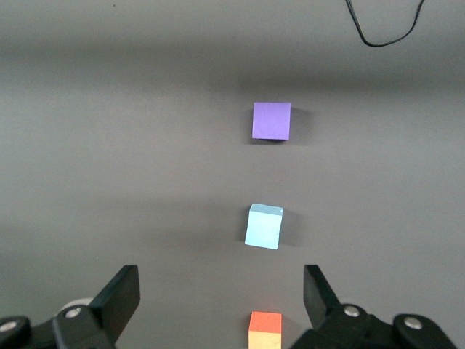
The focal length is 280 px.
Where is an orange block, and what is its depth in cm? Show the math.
Location: (264, 329)
Endpoints: (248, 329), (281, 330)
Span in the image = sqrt((281 - 248)^2 + (330 - 329)^2) = 33 px
True span ≈ 6.1 cm
Depth = focal length * true span / span in the image = 280 * 6.1 / 33 = 51.8 cm
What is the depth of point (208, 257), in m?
0.58
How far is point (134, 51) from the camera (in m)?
0.56
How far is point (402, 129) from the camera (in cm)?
49.0
